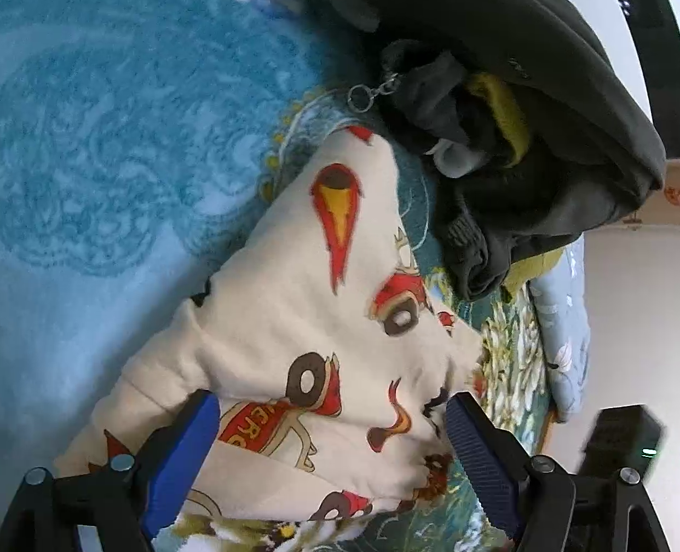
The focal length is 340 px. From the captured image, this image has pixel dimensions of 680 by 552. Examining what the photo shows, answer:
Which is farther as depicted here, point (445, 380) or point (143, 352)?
point (445, 380)

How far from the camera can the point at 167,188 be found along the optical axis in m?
0.126

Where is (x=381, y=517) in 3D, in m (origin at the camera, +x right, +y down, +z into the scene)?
(0.035, 0.187, 0.213)

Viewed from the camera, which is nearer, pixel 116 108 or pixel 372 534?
pixel 116 108

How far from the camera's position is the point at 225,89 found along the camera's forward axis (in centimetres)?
14.7

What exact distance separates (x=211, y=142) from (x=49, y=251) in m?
0.087

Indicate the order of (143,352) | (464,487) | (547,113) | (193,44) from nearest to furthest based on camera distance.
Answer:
(143,352)
(193,44)
(547,113)
(464,487)

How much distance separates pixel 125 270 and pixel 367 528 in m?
0.235

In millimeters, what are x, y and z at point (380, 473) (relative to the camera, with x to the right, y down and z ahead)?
(23, 106, 159)

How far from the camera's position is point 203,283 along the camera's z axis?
0.136 m

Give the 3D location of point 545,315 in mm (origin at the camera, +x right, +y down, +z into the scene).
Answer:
(374, 65, 530)

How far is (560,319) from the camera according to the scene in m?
0.532

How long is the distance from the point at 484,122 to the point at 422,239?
0.107 meters

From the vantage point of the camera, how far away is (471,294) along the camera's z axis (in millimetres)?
299

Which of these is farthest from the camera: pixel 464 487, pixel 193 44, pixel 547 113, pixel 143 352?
pixel 464 487

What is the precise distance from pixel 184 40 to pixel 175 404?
0.171 meters

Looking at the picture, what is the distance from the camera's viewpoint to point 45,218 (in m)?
0.088

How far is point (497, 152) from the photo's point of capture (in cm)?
23.8

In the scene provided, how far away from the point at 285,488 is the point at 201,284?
3.66 inches

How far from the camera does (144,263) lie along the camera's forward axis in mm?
118

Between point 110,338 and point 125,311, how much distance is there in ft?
0.040

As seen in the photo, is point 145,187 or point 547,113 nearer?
point 145,187

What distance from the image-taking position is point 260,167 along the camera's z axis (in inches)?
6.32
